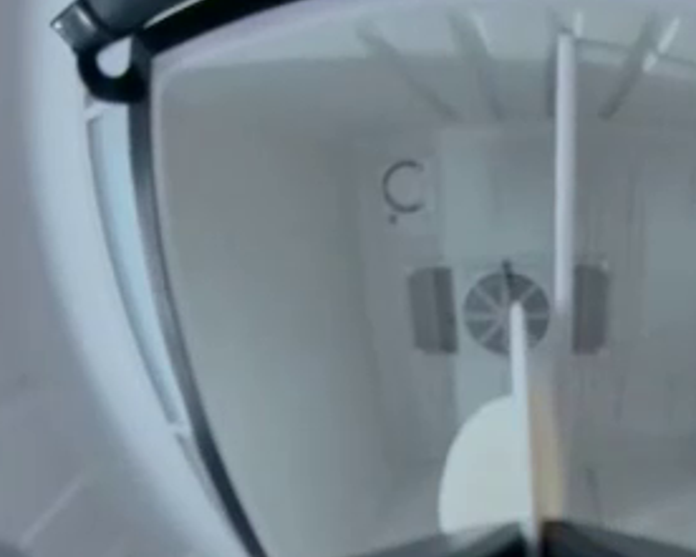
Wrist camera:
> Any idea how far the spot at (x=253, y=454) is from the plate @ (x=493, y=472)?
[A] 168 millimeters
[B] 259 millimeters
[C] 400 millimeters
[D] 616 millimeters
A
> The plate @ (x=493, y=472) nearer to the lens than the spot at (x=457, y=265)?
[A] No
[B] Yes
B
> I need to know which of the spot at (x=253, y=454) and the spot at (x=384, y=250) is farther from the camera.
[A] the spot at (x=253, y=454)
[B] the spot at (x=384, y=250)
B
> Now find how far the spot at (x=457, y=265) is from the spot at (x=621, y=84).
[A] 210 millimeters
[B] 128 millimeters
A
> Work out how far the spot at (x=344, y=235) is from the spot at (x=692, y=318).
[A] 225 millimeters
[B] 474 millimeters
[C] 688 millimeters
[D] 327 millimeters
D
> How far is the spot at (x=500, y=268) to the spot at (x=384, y=250)?
[A] 113 millimeters
[B] 218 millimeters
A
> I'd like the distance from the camera to the spot at (x=344, y=235).
[A] 348 millimeters
[B] 196 millimeters
[C] 619 millimeters
A
> How far does the camera sit from the spot at (x=692, y=318)?
[A] 449 millimeters
[B] 240 millimeters
B
